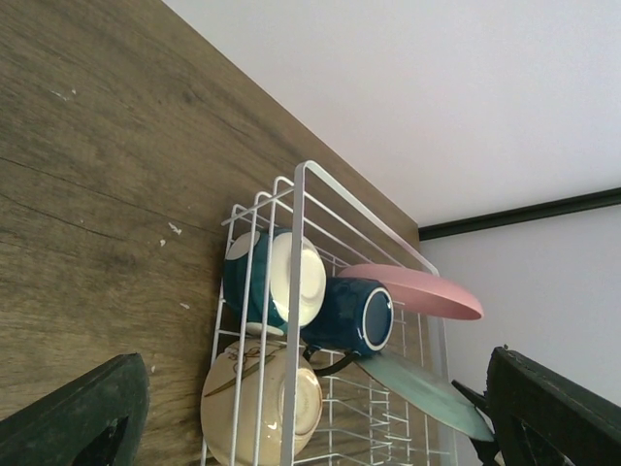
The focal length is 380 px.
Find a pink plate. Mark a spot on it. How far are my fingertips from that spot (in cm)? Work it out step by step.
Where the fingertips would meet: at (316, 374), depth: about 9.5 cm
Pink plate: at (458, 301), depth: about 43.8 cm
Forward = object depth - fingertip depth = 43.8 - 9.5 = 34.3 cm
Right of the fingertips: about 16.6 cm
Down from the fingertips: about 4.0 cm
Distance = sqrt(forward^2 + right^2 + down^2) = sqrt(34.3^2 + 16.6^2 + 4.0^2) = 38.3 cm
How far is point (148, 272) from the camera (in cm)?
31.9
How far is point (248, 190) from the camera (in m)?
0.451
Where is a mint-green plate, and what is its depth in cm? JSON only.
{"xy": [414, 383], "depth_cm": 41.6}
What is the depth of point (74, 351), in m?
0.258
